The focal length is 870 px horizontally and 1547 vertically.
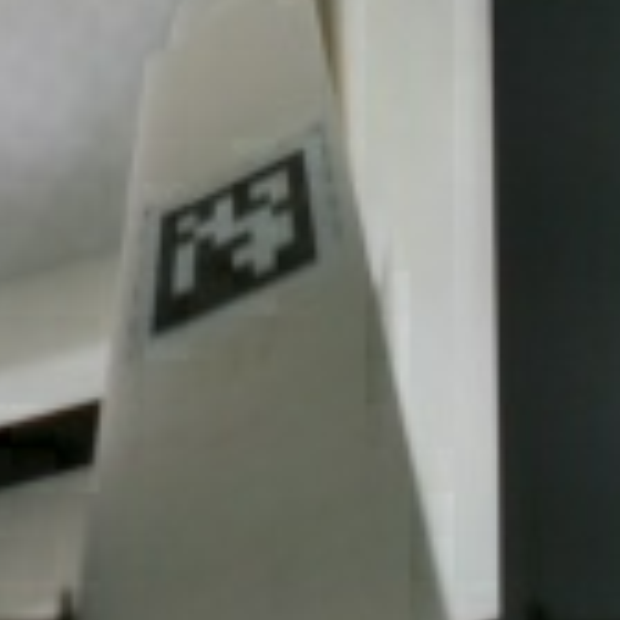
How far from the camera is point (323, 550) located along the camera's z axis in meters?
0.072

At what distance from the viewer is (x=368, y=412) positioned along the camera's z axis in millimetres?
81

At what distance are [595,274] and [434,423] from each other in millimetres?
52

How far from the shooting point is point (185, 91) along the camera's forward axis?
0.466ft

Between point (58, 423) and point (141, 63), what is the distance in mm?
54

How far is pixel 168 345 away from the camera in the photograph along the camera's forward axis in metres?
0.098

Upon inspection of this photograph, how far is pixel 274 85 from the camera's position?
0.440 feet

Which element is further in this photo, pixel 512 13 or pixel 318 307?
pixel 512 13

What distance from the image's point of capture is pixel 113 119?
0.187m

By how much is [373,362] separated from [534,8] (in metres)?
0.122

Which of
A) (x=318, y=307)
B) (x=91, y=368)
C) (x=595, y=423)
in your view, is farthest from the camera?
(x=595, y=423)

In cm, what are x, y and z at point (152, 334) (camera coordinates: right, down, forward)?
(-1.8, 0.2, 10.1)

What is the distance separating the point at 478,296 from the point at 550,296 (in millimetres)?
40

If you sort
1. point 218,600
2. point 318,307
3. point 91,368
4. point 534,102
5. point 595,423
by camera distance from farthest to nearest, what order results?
1. point 595,423
2. point 534,102
3. point 91,368
4. point 318,307
5. point 218,600

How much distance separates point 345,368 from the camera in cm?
8.6

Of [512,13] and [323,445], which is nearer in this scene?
[323,445]

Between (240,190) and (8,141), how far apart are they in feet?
0.298

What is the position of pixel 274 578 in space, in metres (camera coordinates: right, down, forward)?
(-0.003, 0.012, 0.072)

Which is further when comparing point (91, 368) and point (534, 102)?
point (534, 102)

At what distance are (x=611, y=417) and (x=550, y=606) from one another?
32 mm

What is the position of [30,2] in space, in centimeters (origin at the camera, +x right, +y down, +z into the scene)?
(-5.9, -3.6, 17.9)

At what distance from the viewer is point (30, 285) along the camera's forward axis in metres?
0.192

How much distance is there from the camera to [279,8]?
0.505 feet
